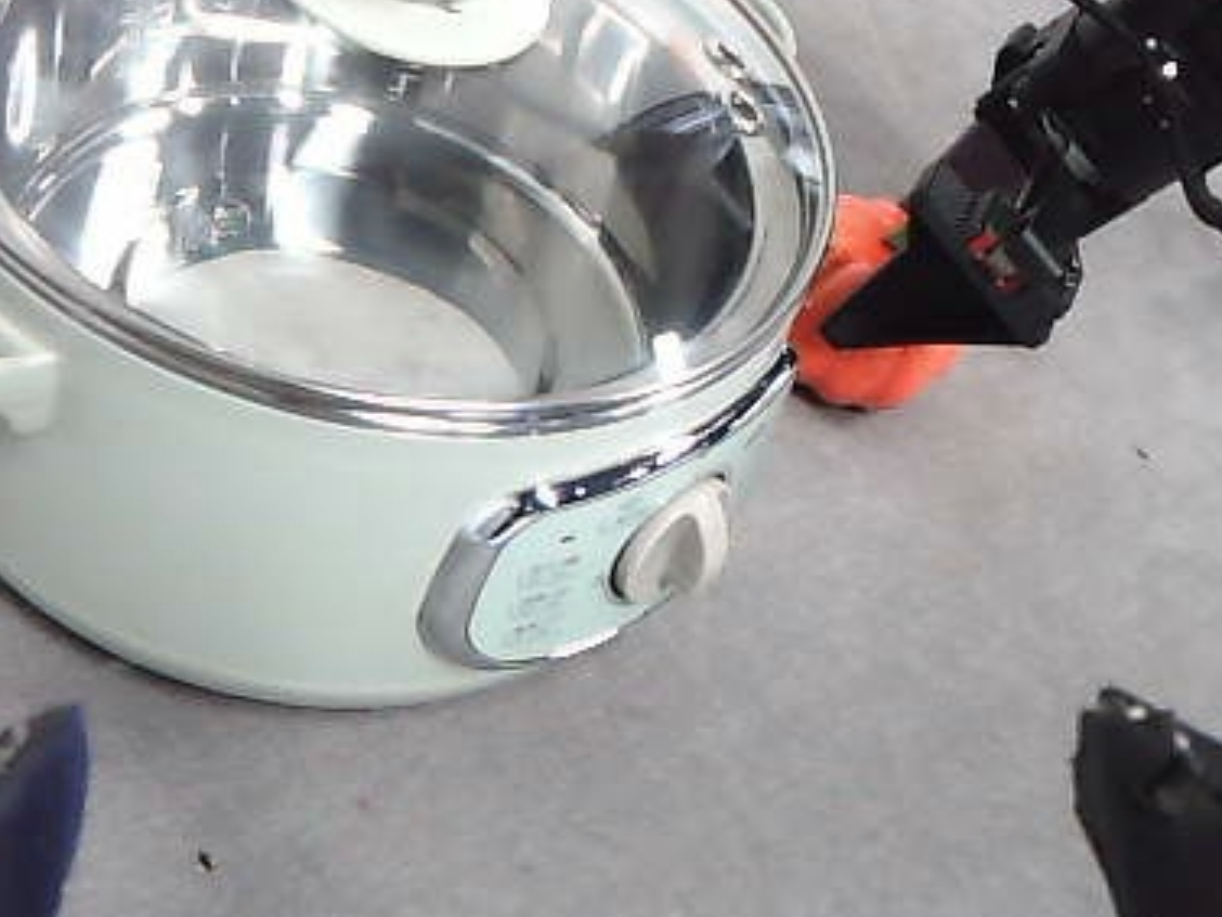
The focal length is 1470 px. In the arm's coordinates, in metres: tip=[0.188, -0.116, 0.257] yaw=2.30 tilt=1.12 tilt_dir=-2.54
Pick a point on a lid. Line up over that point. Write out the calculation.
Lid: pixel (469, 199)
Going straight down, the gripper lands: below the image
Gap right in the image ≈ 0.011 m
Gap up in the image ≈ 0.326 m
Image right, in the arm's axes = (cos(yaw), sin(yaw)) = (cos(2.30), sin(2.30)) = (-0.666, 0.746)
Image up, in the arm's axes = (-sin(yaw), cos(yaw)) = (-0.746, -0.666)
Move = gap right × image right + gap up × image up = 0.011 × (-0.666, 0.746) + 0.326 × (-0.746, -0.666) = (-0.251, -0.209) m
Goal = tip + move = (0.188, -0.116) + (-0.251, -0.209) = (-0.063, -0.325) m
Length of the move = √((-0.251)² + (-0.209)²) = 0.327 m
Lined up to begin with (within 0.02 m)? 0.327 ≥ 0.02, so no
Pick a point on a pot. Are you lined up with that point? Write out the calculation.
Pot: pixel (346, 209)
Going straight down, the gripper lands: below the image
Gap right in the image ≈ -0.029 m
Gap up in the image ≈ 0.331 m
Image right, in the arm's axes = (cos(yaw), sin(yaw)) = (cos(2.30), sin(2.30)) = (-0.666, 0.746)
Image up, in the arm's axes = (-sin(yaw), cos(yaw)) = (-0.746, -0.666)
Move = gap right × image right + gap up × image up = -0.029 × (-0.666, 0.746) + 0.331 × (-0.746, -0.666) = (-0.228, -0.242) m
Goal = tip + move = (0.188, -0.116) + (-0.228, -0.242) = (-0.040, -0.358) m
Length of the move = √((-0.228)² + (-0.242)²) = 0.332 m
Lined up (within 0.02 m)? 0.332 ≥ 0.02, so no
